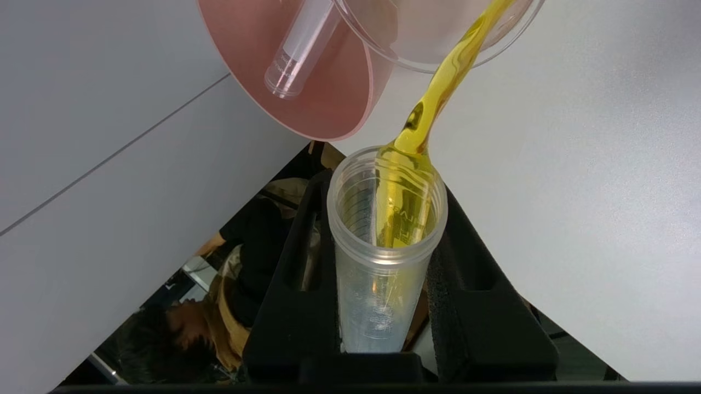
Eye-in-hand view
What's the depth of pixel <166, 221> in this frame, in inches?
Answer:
Somewhere near 21.0 inches.
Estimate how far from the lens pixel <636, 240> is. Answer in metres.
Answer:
0.250 metres, roughly.
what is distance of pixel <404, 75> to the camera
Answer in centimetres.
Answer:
Somewhere near 28.2 centimetres.
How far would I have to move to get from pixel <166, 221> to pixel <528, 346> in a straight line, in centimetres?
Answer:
Best guess: 56.0 centimetres.
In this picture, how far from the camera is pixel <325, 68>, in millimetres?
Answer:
Close to 290 millimetres.
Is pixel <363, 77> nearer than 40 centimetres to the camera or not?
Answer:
Yes
